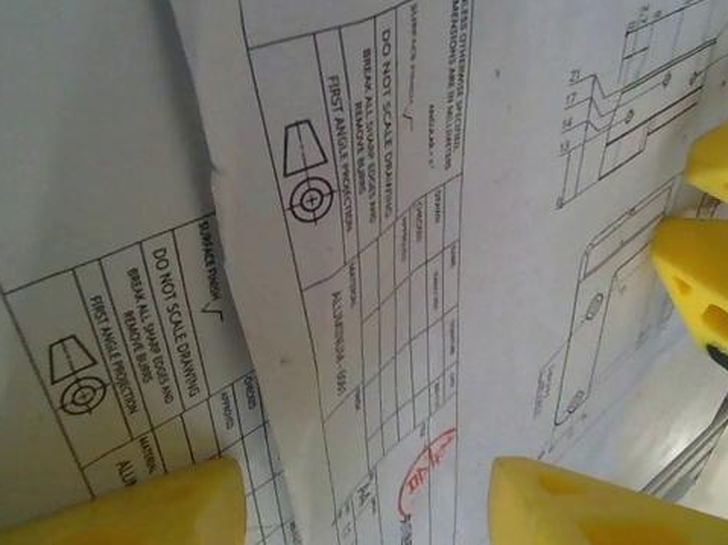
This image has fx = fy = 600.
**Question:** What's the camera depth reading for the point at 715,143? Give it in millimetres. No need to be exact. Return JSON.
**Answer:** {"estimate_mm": 146}

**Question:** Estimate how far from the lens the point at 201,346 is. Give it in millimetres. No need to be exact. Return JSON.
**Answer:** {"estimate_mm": 81}

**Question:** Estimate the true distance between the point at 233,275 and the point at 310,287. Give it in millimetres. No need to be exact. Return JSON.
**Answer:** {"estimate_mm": 14}

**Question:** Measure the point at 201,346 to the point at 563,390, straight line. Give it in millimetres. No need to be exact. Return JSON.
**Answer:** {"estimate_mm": 134}

